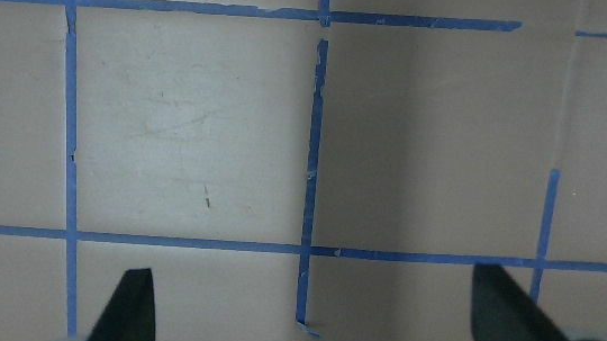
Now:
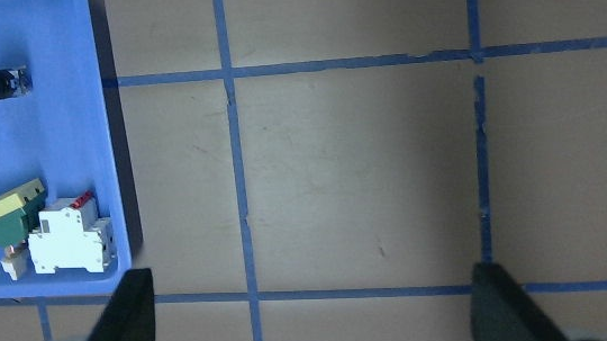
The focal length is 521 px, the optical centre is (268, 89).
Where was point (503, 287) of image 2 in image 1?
on the gripper
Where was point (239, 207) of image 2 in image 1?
[68, 142]
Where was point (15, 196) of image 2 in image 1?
out of view
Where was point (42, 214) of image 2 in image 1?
out of view
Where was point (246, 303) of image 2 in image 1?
[63, 241]
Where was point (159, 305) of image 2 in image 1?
out of view
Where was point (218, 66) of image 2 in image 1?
out of view
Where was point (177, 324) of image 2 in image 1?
out of view
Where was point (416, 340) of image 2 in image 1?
[232, 295]
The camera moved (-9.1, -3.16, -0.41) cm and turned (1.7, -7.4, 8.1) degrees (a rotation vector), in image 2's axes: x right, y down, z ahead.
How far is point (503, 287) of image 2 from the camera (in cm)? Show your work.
Same point in image 1: it moves with the camera, so can't triangulate
Estimated depth: about 12.8 cm
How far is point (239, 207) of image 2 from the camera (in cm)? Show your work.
Same point in image 1: (68, 142)
Lens distortion: small
With the camera's turn undone = (68, 142) rotated by (-1.7, 7.4, -8.1) degrees = (151, 177)
Disparity in x = 151 - 239 = -88 px
Pixels from centre = 151 - 268 = -117 px
Depth = (focal length * move right - pixels from centre * move ahead) / disparity = (521 * (-9.1) - (-117) * (-0.41)) / (-88) = (-4741.1 - 47.97) / (-88) = -4789.07 / (-88) = 54.4 cm
